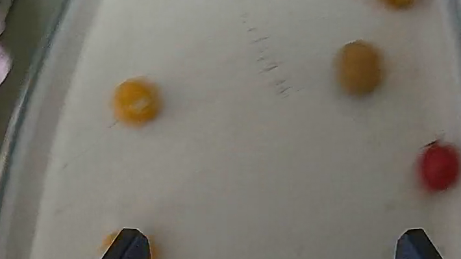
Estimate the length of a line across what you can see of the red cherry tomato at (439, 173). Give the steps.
Actual size ≈ 2.1 cm
Edge pixels: (439, 143), (439, 191)
Size in the image = 191 − 143 = 48 px
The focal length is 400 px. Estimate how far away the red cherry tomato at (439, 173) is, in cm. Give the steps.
Depth = focal length × actual size ÷ size in the image = 400 × 2.1 ÷ 48 = 17.5 cm
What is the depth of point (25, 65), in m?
0.611
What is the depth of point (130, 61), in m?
0.213
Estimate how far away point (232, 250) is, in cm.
16.9
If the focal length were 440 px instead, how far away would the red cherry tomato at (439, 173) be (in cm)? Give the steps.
Depth = focal length × actual size ÷ size in the image = 440 × 2.1 ÷ 48 = 19.2 cm
